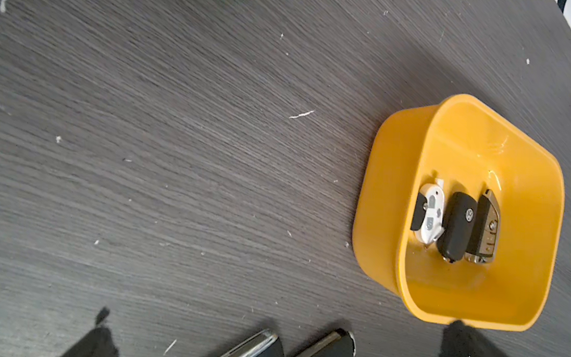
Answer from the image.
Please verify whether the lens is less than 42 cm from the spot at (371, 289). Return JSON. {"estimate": true}
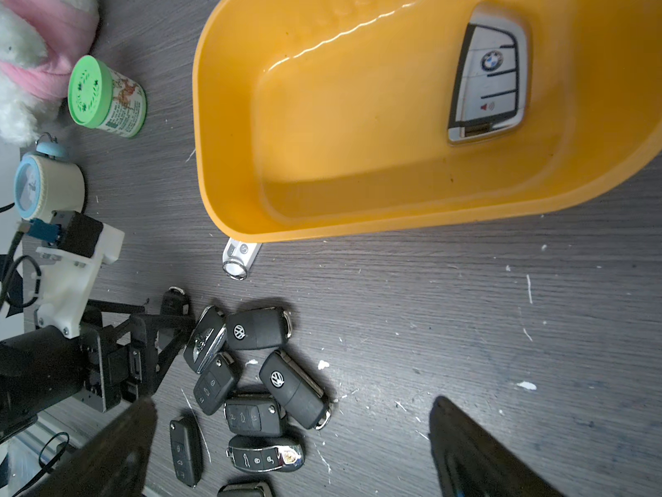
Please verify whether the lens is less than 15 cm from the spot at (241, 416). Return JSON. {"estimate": false}
